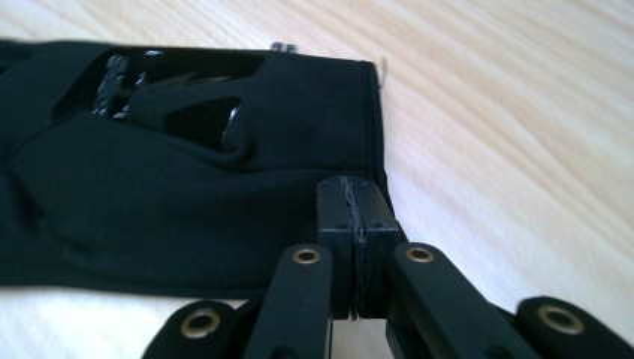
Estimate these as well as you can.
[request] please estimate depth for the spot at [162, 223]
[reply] The spot at [162, 223] sits about 10 cm away.
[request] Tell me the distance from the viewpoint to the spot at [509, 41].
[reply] Roughly 17 cm.
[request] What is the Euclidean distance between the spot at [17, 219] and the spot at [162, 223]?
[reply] Somewhere around 4 cm.
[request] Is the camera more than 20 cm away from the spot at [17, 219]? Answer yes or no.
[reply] no
